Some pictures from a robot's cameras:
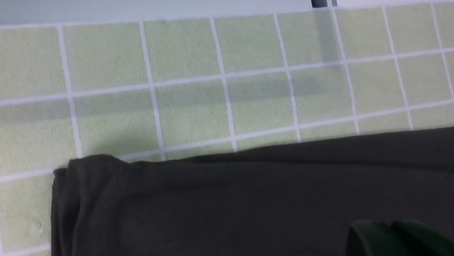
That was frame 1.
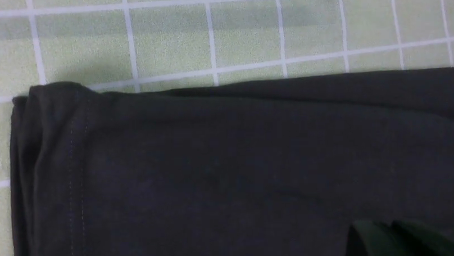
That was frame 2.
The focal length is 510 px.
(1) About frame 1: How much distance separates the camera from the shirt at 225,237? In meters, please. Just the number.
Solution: 0.290
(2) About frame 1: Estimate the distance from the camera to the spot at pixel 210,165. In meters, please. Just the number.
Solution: 0.293
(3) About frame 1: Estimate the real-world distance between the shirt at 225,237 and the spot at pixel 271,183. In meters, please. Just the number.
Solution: 0.043
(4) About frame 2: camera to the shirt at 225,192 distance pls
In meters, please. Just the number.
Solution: 0.274
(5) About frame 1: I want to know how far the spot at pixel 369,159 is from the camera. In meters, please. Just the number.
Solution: 0.347
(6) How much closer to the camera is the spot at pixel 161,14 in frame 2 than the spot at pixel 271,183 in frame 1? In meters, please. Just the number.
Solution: 0.041
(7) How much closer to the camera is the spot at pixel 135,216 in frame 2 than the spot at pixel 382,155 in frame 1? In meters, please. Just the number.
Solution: 0.101
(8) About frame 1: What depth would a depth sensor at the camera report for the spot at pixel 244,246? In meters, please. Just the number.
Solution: 0.294
